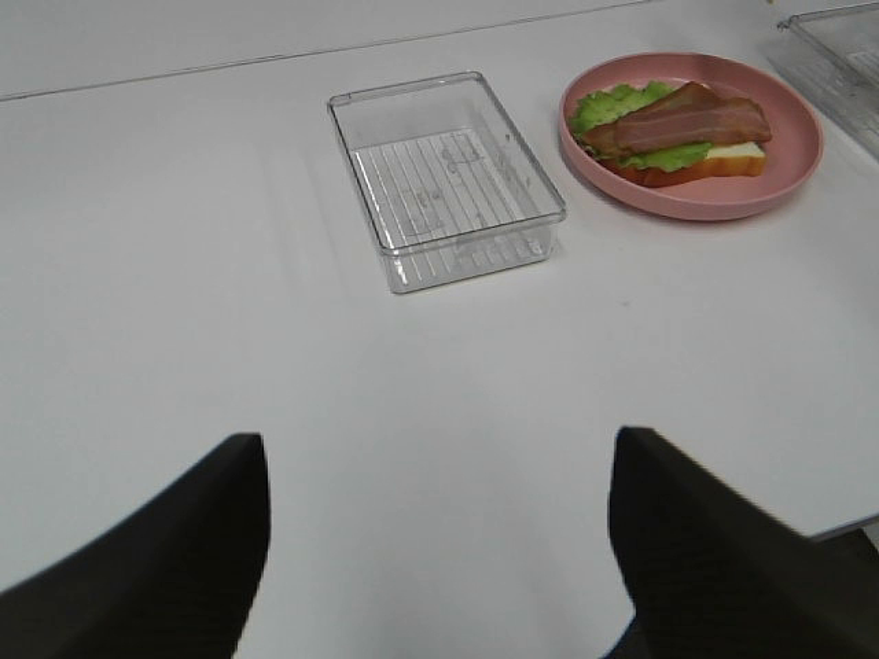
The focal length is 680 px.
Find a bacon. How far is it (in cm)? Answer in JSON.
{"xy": [691, 116], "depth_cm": 54.7}
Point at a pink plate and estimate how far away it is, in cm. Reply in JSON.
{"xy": [731, 198], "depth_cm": 53.6}
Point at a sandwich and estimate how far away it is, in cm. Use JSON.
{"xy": [657, 136], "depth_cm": 53.7}
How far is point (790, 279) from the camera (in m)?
0.486
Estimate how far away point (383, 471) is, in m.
0.389
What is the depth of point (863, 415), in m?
0.413
